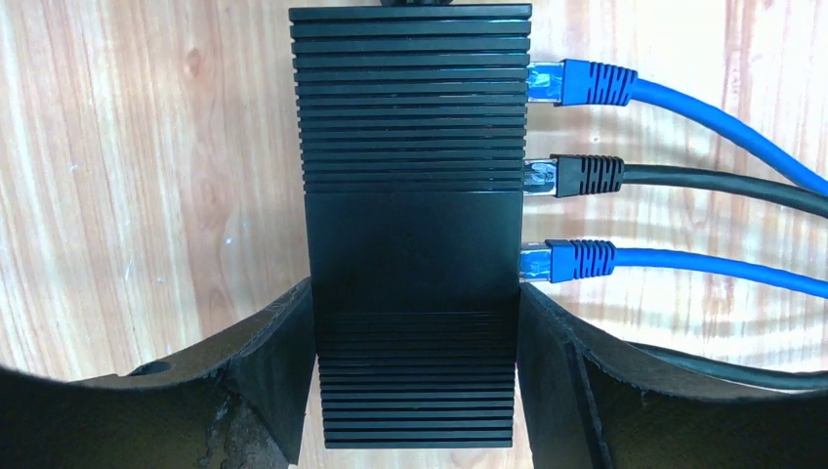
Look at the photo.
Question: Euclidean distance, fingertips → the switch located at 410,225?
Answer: 3.2 cm

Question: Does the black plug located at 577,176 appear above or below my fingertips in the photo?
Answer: above

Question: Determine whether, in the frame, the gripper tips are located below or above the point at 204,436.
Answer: above

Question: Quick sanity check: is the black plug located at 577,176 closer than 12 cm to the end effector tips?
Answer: yep

